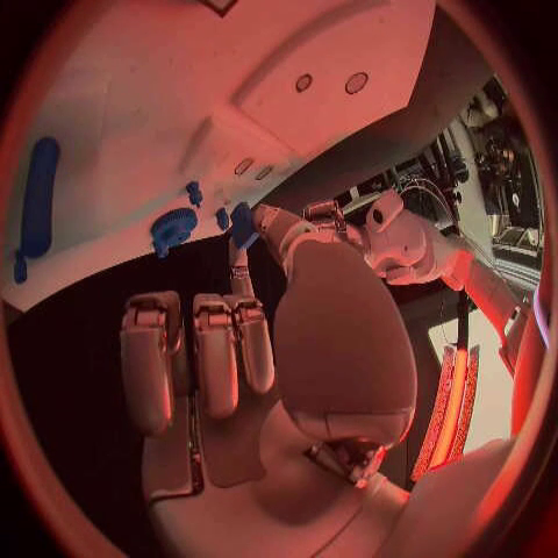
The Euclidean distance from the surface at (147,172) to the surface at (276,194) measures 22.9 cm.
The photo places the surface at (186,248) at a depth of 28.4 cm.
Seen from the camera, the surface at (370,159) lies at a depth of 27.9 cm.
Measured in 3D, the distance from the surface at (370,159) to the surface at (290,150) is 25.7 cm.
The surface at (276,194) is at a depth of 28.3 cm.
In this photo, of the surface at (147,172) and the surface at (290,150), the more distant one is the surface at (290,150).
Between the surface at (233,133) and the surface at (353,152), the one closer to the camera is the surface at (233,133).
